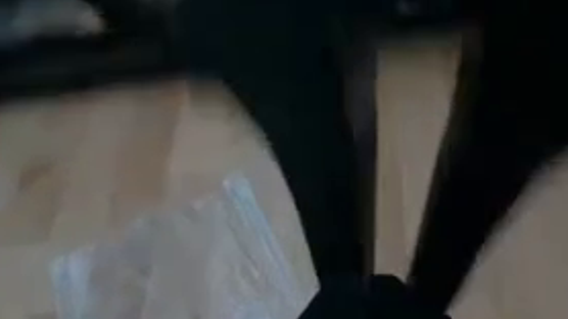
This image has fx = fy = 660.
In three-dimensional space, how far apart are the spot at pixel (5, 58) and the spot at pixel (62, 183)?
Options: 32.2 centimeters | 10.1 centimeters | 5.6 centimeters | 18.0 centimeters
18.0 centimeters
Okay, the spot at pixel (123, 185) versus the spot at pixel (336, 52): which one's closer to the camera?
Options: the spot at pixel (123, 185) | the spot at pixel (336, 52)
the spot at pixel (336, 52)
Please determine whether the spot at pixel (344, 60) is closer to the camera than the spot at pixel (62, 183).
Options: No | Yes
Yes
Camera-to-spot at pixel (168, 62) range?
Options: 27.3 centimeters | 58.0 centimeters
58.0 centimeters
